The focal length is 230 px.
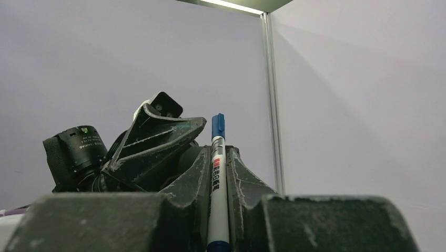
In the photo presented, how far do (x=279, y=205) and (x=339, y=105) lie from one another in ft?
2.67

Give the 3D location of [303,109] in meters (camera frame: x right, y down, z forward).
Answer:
(0.312, -0.066, 0.861)

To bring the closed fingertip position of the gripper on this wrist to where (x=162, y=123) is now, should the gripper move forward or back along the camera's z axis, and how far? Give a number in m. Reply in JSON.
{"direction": "forward", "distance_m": 0.060}

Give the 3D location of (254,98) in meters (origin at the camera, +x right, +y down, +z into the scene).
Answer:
(0.133, -0.118, 0.932)

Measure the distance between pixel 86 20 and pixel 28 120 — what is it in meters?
0.31

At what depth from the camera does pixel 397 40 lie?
0.60m

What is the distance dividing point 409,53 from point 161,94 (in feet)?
2.12

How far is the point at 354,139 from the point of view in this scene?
28.18 inches

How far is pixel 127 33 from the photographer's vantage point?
0.69 metres

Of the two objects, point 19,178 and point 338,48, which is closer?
point 19,178

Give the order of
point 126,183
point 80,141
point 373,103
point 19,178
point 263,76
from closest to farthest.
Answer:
point 126,183 < point 80,141 < point 19,178 < point 373,103 < point 263,76

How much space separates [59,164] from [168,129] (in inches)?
6.25

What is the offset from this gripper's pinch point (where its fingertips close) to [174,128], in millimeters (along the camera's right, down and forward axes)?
(-36, -16, 32)

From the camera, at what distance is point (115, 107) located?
0.67m

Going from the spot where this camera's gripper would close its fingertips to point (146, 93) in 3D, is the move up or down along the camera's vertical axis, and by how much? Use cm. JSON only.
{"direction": "up", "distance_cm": 12.1}

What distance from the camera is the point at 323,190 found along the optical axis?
0.83 m

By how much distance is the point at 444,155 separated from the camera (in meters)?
0.54

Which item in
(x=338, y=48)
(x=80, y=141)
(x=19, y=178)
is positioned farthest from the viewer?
(x=338, y=48)

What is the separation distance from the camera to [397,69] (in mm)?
603

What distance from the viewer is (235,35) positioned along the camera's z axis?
889 millimetres

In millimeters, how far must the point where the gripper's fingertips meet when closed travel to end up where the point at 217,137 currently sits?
25

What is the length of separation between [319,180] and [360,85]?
361mm

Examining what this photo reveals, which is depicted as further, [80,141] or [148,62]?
[148,62]

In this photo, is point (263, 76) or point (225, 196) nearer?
point (225, 196)

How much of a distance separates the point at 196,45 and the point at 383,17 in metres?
0.57

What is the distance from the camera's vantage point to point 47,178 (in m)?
0.59

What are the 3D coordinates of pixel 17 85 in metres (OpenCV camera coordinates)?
(-0.506, -0.103, 0.558)
